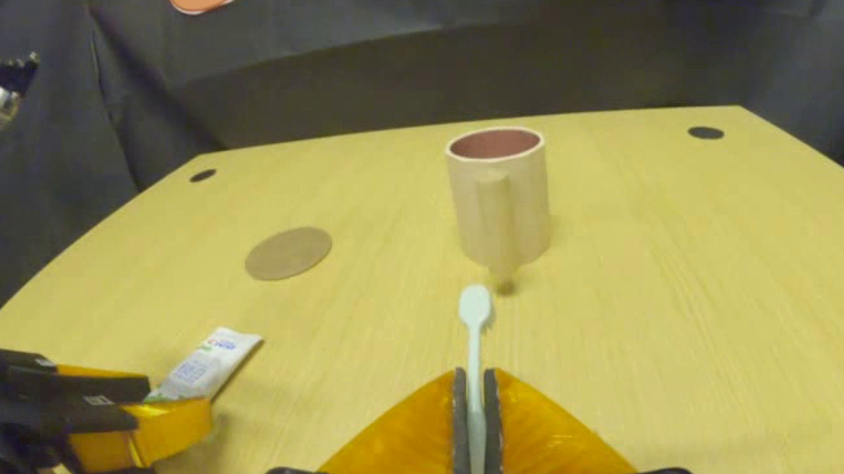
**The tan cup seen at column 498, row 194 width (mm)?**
approximately 72 millimetres

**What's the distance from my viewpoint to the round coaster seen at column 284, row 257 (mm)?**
approximately 371 millimetres

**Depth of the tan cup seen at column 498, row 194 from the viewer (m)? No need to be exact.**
approximately 0.28 metres

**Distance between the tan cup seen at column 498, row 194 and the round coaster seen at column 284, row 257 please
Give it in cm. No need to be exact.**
approximately 24 centimetres

